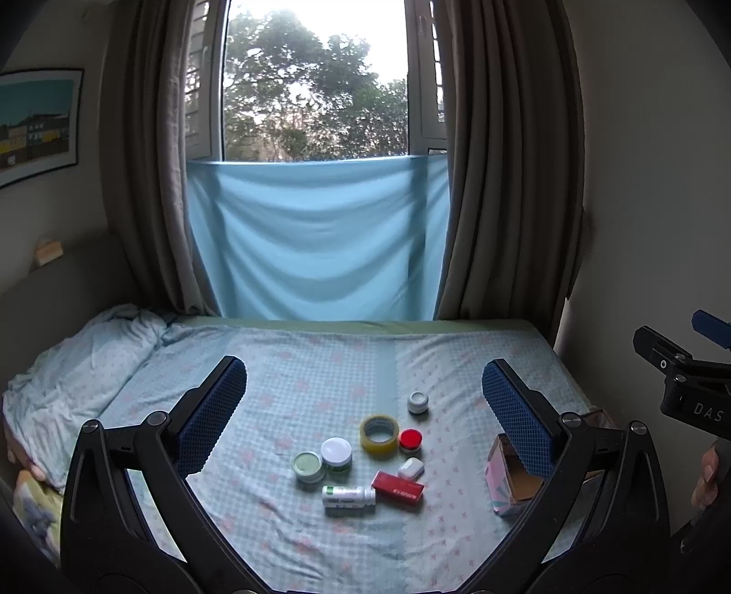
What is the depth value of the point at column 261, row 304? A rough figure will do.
around 126cm
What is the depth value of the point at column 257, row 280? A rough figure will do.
around 122cm
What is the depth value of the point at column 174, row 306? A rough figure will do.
around 101cm
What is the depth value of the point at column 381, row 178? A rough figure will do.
around 105cm
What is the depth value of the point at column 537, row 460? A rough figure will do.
around 6cm
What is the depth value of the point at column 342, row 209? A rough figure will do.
around 110cm
